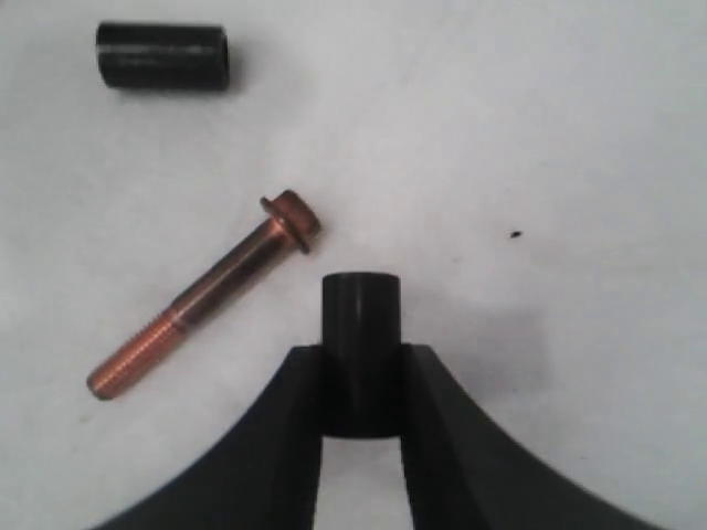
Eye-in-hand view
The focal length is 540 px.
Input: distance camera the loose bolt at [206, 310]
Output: 14.3 centimeters or so.
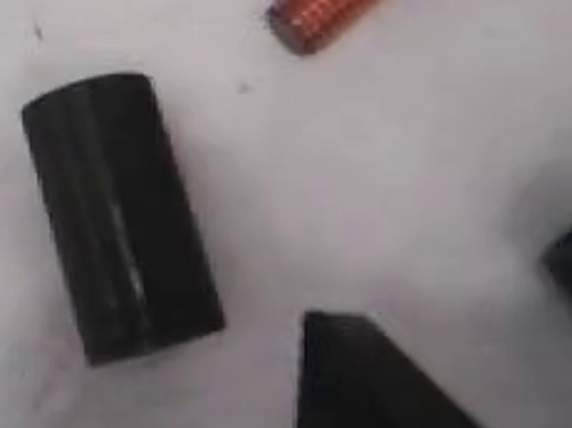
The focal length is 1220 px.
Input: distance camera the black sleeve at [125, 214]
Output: 15.5 centimeters or so.
